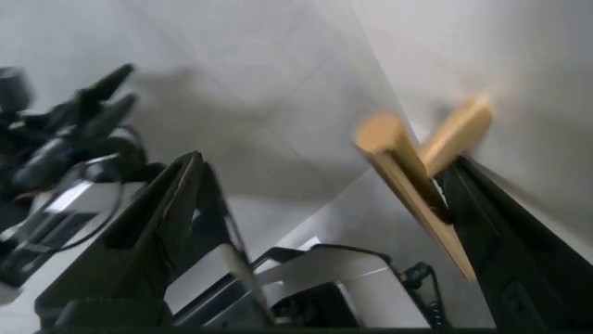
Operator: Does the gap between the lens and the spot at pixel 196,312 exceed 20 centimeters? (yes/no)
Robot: Yes.
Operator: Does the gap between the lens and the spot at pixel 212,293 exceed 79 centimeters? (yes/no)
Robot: No.
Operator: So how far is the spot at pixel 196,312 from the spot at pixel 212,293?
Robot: 3.4 centimeters.
